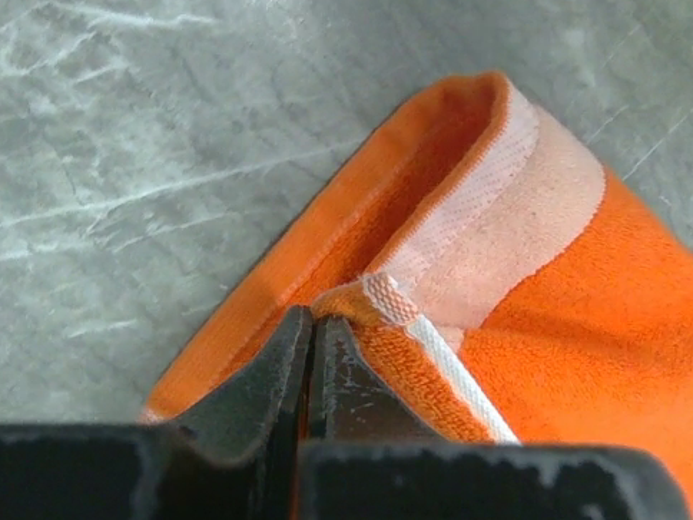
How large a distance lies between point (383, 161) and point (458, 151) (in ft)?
0.080

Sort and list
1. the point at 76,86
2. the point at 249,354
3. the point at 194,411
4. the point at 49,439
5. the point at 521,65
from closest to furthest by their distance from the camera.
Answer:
the point at 49,439, the point at 194,411, the point at 76,86, the point at 249,354, the point at 521,65

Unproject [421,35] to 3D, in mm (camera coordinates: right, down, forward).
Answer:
(24, -72, 196)

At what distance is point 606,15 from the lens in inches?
8.61

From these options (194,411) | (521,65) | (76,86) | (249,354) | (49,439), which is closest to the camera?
(49,439)

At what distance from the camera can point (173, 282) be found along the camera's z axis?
0.185 meters

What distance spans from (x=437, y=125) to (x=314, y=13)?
0.051 m

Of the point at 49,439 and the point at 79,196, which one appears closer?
the point at 49,439

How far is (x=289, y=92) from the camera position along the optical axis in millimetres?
185

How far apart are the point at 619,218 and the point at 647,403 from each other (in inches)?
2.73

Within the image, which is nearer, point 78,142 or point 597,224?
point 78,142

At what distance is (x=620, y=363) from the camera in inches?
8.73

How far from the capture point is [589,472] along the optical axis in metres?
0.033

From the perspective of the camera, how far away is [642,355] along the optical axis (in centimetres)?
22.6

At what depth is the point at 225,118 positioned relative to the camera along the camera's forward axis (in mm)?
180

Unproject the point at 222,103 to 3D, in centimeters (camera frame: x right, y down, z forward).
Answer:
(-3.6, -4.6, 17.9)

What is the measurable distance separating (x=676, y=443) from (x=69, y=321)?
22.4 centimetres

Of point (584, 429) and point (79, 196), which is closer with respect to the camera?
point (79, 196)

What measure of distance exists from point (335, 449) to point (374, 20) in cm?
17.8

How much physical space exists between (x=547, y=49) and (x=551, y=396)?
11.9 centimetres

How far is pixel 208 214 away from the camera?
185mm

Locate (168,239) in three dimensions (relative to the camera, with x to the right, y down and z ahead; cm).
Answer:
(-5.3, -0.6, 18.2)

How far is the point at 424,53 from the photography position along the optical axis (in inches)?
7.79
